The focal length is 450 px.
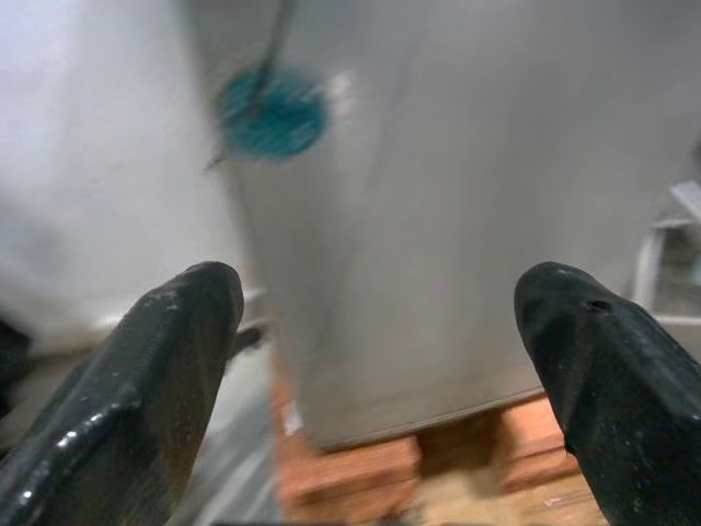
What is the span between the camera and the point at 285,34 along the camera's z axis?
10.58 inches

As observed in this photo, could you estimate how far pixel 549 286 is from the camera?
0.300 feet

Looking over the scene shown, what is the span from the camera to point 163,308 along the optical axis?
7.3 cm

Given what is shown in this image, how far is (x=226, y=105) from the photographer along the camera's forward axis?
0.288 metres

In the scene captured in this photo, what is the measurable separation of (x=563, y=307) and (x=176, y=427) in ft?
0.230

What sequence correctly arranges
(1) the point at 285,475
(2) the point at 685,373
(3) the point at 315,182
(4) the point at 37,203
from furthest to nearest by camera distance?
1. (4) the point at 37,203
2. (1) the point at 285,475
3. (3) the point at 315,182
4. (2) the point at 685,373

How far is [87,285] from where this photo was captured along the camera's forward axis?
95.0 centimetres

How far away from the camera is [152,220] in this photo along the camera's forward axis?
900mm

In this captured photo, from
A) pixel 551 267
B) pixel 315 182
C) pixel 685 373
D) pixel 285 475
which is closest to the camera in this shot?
pixel 685 373

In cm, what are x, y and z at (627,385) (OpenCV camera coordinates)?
(4.0, 1.8, 6.5)

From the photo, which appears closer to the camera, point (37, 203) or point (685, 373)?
point (685, 373)

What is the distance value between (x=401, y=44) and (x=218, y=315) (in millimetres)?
267

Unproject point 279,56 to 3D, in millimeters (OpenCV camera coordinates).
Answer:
(-46, -128, 277)

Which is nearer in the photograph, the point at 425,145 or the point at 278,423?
the point at 425,145

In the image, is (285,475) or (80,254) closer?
(285,475)

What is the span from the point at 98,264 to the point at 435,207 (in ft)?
2.644

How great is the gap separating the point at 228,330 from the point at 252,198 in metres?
0.259

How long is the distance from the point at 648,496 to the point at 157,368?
7.0cm

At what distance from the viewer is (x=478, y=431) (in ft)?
2.699

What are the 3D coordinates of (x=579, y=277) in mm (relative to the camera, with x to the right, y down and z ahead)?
(46, 3, 90)

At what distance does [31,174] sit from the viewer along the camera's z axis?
0.804m

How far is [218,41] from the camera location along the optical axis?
0.262 metres

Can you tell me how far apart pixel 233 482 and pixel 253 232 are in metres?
0.692
